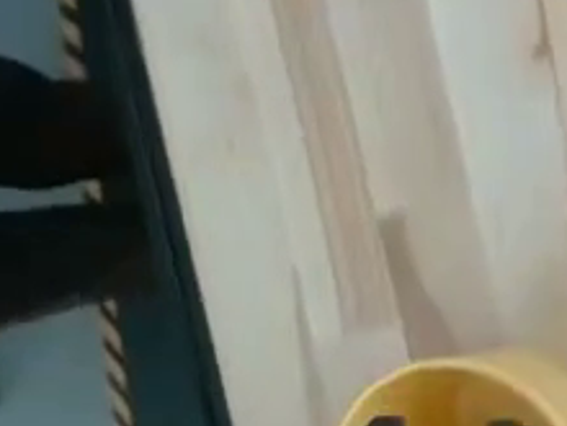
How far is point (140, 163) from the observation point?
0.428 metres

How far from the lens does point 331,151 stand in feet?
1.254

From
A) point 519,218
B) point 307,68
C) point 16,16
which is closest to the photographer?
point 519,218

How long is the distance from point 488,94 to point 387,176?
0.055m

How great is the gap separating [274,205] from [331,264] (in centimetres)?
3.9

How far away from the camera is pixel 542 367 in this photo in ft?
1.052

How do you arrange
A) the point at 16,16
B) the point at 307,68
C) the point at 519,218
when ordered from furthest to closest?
the point at 16,16, the point at 307,68, the point at 519,218

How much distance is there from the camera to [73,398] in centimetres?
146.3

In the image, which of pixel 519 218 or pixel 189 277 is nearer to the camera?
pixel 519 218

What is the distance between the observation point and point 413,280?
365 mm

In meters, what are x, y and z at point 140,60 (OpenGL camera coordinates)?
(-0.067, 0.072, -0.428)

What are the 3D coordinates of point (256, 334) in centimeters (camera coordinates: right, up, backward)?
(-1.2, -5.8, -40.1)

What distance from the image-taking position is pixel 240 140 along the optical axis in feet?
1.320

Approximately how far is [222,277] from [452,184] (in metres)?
0.120

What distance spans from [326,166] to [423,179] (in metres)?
0.046

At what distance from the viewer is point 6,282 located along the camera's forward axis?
2.887 feet

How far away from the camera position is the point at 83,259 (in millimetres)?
975

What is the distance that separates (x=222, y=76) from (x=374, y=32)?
0.077 m

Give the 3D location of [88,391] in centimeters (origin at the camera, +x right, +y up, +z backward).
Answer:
(-32.6, -30.3, -144.9)

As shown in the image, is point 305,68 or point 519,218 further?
point 305,68

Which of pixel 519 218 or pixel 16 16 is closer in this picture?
pixel 519 218

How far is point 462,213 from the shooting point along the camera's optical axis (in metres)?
0.355
